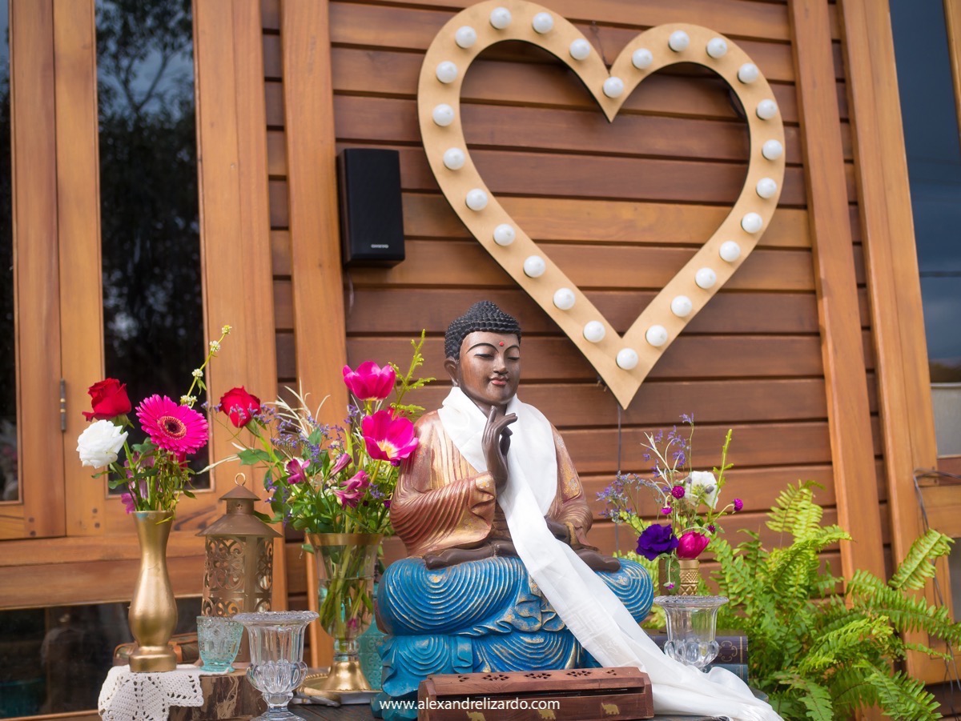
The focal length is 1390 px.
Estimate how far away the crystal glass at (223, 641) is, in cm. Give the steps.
Endpoints: (219, 616), (219, 673)
Physical span ≈ 8.4 cm
Apparent span = 673 − 616 = 57 px
Depth = focal length × physical span / apparent span = 1390 × 8.4 / 57 = 204.8 cm
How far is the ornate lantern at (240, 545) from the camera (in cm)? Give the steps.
Endpoints: (238, 473), (242, 611)
Physical span ≈ 21.8 cm
Apparent span = √((242 − 238)² + (611 − 473)²) = 138 px
Depth = focal length × physical span / apparent span = 1390 × 21.8 / 138 = 219.6 cm
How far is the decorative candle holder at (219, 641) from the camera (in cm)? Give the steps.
Endpoints: (219, 616), (219, 674)
Physical span ≈ 8.5 cm
Apparent span = 674 − 616 = 58 px
Depth = focal length × physical span / apparent span = 1390 × 8.5 / 58 = 203.7 cm
